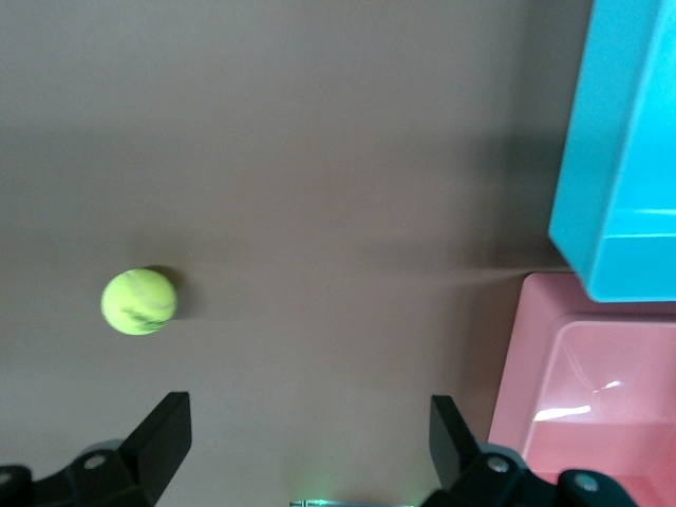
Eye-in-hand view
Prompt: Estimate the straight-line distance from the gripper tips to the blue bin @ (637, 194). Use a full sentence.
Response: Distance from the claw tips to the blue bin is estimated at 0.38 meters.

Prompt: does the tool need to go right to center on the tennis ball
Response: no

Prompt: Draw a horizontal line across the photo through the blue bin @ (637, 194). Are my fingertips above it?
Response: No.

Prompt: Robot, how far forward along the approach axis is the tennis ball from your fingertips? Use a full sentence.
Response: The axial distance from the jaws to the tennis ball is 0.23 meters.

